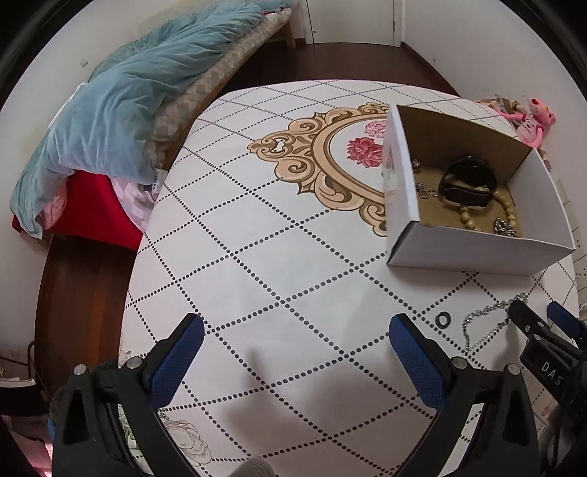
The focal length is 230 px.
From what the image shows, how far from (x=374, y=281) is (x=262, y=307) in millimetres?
89

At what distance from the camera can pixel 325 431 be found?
123mm

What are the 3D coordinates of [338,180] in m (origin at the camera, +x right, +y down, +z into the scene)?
(0.041, -0.066, 0.207)

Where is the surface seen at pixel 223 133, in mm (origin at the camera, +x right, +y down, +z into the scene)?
(-99, -160, 270)

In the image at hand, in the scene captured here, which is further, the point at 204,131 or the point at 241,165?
the point at 204,131

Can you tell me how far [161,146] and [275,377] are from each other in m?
0.453

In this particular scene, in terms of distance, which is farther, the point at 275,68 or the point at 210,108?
the point at 275,68

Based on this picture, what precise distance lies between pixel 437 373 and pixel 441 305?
0.352 feet

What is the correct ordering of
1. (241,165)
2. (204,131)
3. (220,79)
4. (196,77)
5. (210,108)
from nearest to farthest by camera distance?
1. (241,165)
2. (204,131)
3. (210,108)
4. (196,77)
5. (220,79)

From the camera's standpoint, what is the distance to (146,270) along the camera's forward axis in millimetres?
200

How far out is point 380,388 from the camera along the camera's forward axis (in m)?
0.131

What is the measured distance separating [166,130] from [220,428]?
0.497 m

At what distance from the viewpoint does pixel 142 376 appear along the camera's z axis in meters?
0.057

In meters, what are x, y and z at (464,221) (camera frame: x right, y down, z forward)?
(0.157, -0.026, 0.165)

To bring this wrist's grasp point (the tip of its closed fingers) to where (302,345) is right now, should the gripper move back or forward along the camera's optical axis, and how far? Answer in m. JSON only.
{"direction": "forward", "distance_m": 0.023}

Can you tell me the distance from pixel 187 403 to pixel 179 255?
0.456 ft

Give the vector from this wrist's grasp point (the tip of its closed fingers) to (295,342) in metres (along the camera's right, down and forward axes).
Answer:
(0.001, 0.034, 0.024)

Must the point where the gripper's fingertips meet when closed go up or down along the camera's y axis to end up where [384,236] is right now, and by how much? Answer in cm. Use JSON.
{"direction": "up", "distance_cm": 4.5}

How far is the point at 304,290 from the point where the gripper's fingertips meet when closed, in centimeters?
4.0

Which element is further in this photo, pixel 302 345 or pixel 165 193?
pixel 165 193

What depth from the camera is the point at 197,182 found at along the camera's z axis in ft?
0.777

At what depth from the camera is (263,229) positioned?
19.7cm

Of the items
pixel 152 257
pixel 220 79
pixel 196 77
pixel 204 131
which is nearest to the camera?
pixel 152 257

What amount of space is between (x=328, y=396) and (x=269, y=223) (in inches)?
5.91

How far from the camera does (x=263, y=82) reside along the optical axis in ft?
3.859

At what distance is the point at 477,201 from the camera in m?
0.155

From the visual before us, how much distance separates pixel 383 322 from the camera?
151mm
